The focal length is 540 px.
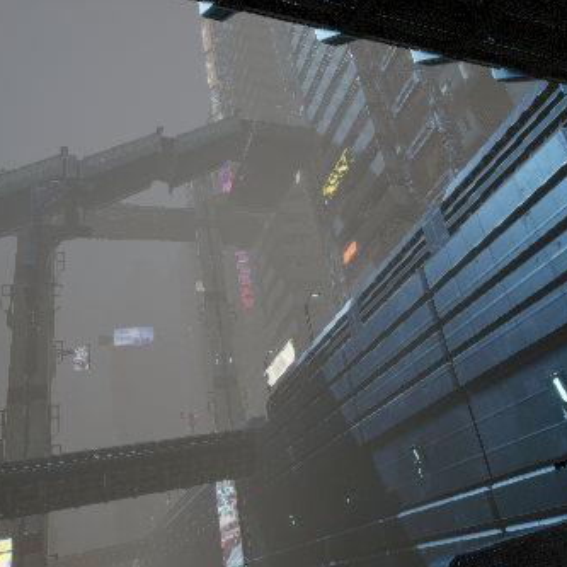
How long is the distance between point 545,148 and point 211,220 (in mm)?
53236

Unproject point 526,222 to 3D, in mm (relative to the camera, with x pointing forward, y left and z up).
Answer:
(11133, -5310, 1359)

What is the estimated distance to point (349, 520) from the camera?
20.2m

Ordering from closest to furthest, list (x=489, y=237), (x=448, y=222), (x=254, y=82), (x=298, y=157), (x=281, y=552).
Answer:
(x=489, y=237)
(x=448, y=222)
(x=281, y=552)
(x=298, y=157)
(x=254, y=82)

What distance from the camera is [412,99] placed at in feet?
125

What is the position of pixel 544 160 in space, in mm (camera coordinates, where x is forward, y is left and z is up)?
(10634, -5468, 2598)

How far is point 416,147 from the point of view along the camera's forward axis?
34.9m

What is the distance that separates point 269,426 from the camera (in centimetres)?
2854

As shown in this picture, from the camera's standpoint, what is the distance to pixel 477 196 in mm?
13358

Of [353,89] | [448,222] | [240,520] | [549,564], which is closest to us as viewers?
[549,564]

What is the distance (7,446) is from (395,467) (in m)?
28.6

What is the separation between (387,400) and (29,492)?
18592 mm

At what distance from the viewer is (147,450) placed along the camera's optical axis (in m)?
29.2

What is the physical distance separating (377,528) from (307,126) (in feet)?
141

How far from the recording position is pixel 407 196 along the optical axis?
35259 millimetres

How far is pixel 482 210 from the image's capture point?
41.1ft

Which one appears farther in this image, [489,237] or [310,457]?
[310,457]

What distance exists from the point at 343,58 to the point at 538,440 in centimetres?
3791

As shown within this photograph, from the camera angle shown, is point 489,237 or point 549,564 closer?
point 549,564

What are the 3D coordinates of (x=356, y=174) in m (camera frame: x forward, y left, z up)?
(40.67, -5.70, 8.36)

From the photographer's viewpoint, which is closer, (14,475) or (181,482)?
(14,475)

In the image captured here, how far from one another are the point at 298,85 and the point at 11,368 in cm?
3612

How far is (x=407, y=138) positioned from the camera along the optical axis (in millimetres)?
38292
